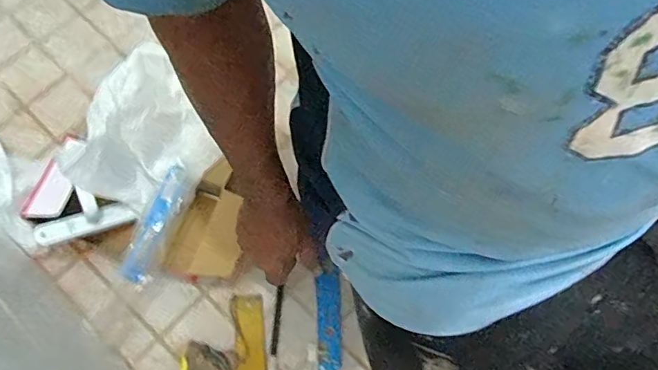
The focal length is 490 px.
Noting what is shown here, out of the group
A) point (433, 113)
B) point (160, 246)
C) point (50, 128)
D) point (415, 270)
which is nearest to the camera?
point (433, 113)

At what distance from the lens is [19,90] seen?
80.4 centimetres

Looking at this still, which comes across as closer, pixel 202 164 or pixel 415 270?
pixel 415 270

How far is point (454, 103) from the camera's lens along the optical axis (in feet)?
0.72

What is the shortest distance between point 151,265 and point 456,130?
0.52 metres

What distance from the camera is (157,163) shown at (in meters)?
0.69

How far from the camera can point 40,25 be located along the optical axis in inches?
33.22

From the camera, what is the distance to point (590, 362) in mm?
472

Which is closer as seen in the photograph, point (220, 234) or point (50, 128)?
point (220, 234)

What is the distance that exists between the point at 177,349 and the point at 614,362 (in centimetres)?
52.8

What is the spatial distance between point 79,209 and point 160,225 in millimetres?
120

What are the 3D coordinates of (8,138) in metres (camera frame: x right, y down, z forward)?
(-0.479, -0.069, 0.755)

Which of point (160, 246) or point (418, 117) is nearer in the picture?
point (418, 117)

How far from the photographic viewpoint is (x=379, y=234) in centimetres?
40.5

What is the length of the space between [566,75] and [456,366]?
32.9 centimetres

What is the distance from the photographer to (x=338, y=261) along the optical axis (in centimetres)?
44.1

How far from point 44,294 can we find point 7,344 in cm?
7.3

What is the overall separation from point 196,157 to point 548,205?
51.6 centimetres

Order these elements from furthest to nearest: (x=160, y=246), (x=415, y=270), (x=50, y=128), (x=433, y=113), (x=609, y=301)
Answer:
(x=50, y=128), (x=160, y=246), (x=609, y=301), (x=415, y=270), (x=433, y=113)

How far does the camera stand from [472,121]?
0.23 meters

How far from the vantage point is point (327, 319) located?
66.7 centimetres

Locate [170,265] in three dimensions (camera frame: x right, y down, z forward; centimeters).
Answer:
(-20.7, 10.6, 64.7)

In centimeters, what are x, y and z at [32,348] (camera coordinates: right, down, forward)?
(-38.8, 21.4, 65.1)
